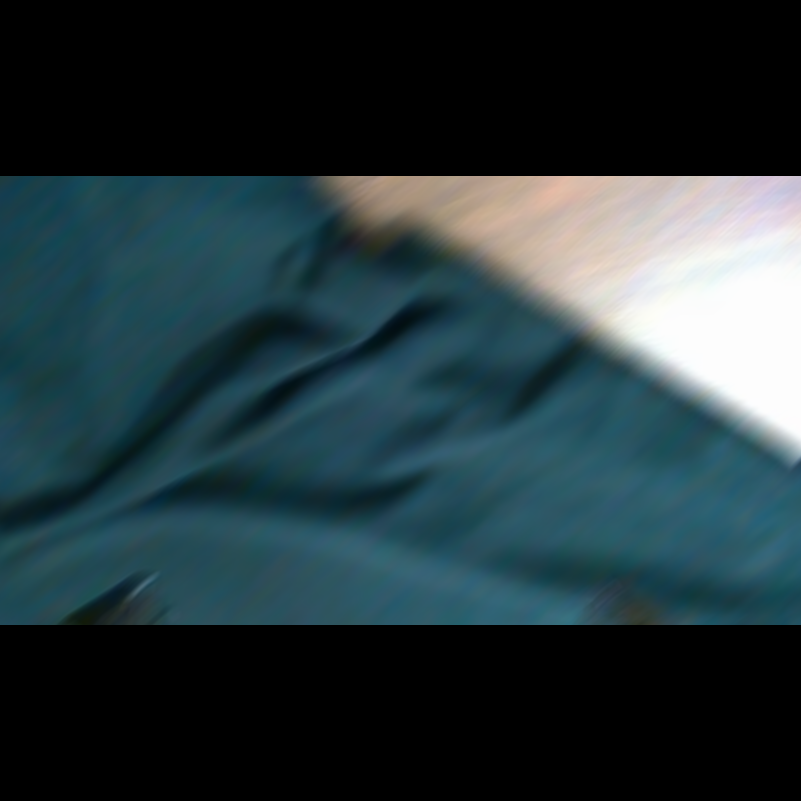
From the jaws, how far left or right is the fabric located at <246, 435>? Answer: 6.6 cm left.
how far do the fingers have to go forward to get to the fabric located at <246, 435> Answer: 20.4 cm.
